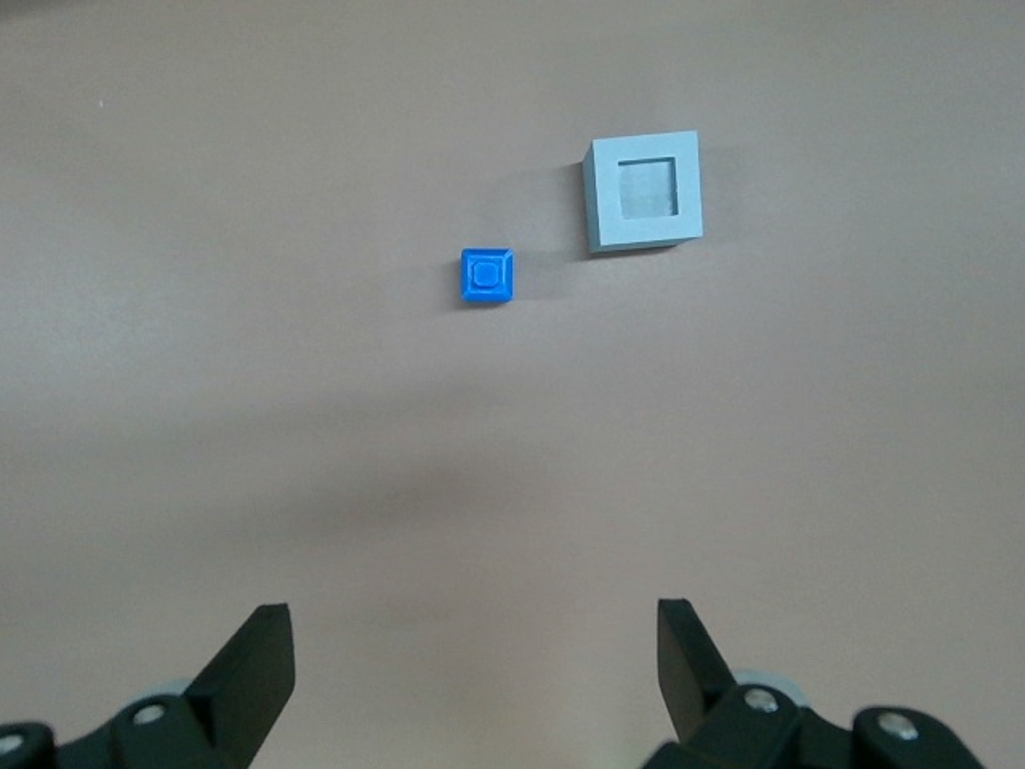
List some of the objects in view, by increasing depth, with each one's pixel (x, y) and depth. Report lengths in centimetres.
light blue square block: [643, 191]; 53.9 cm
blue cube: [487, 274]; 54.1 cm

